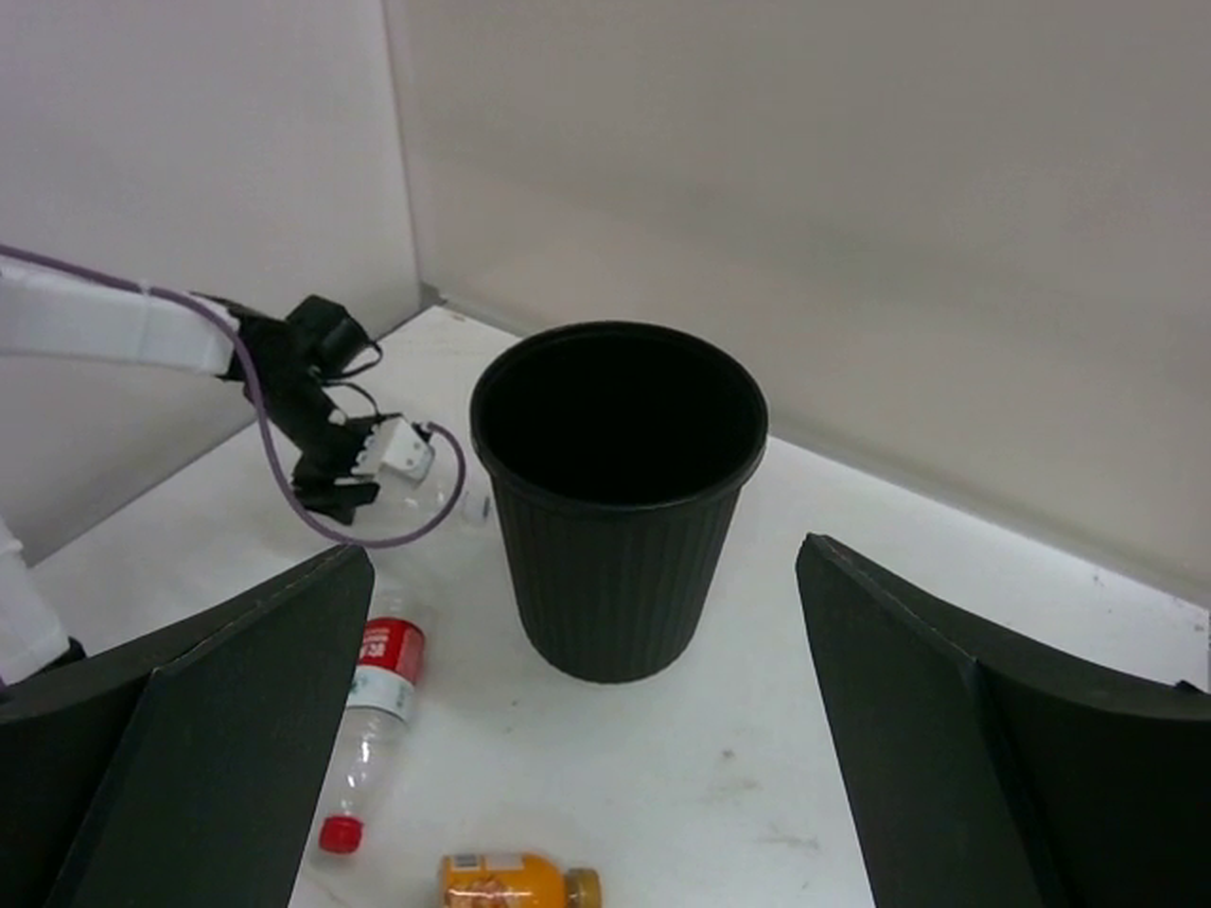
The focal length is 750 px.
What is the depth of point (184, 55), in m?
0.79
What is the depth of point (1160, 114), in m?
0.61
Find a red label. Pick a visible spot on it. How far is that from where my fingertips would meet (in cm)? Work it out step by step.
Where the fingertips would meet: at (583, 556), depth: about 14.9 cm
Red label: at (392, 642), depth: about 66.1 cm
Forward = object depth - fingertip depth = 66.1 - 14.9 = 51.2 cm
Right of the fingertips: about -18.7 cm
Down from the fingertips: about 14.3 cm
Distance = sqrt(forward^2 + right^2 + down^2) = sqrt(51.2^2 + (-18.7)^2 + 14.3^2) = 56.4 cm
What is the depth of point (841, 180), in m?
0.78
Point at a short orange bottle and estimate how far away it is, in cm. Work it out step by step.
Position in the image: (477, 880)
Edge pixels: (439, 880), (598, 880)
Span in the image = 598 - 439 = 159 px
Real span: about 11.7 cm
Depth = focal length * real span / span in the image = 750 * 11.7 / 159 = 55.2 cm
